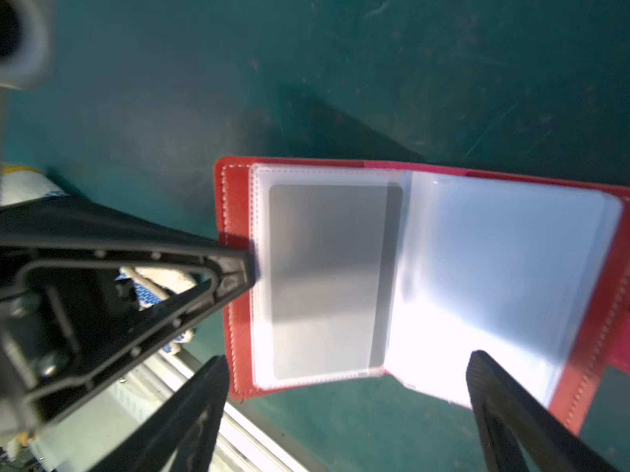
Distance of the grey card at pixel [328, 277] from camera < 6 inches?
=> yep
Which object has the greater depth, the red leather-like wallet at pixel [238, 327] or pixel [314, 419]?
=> pixel [314, 419]
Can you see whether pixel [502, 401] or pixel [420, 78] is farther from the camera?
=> pixel [420, 78]
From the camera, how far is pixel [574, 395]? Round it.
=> roughly 4 inches
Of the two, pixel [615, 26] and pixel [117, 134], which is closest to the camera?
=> pixel [615, 26]
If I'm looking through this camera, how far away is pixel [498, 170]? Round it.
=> roughly 4 inches
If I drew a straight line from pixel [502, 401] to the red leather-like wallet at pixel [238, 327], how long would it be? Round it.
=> roughly 4 inches
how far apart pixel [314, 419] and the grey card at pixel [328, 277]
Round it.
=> roughly 5 inches
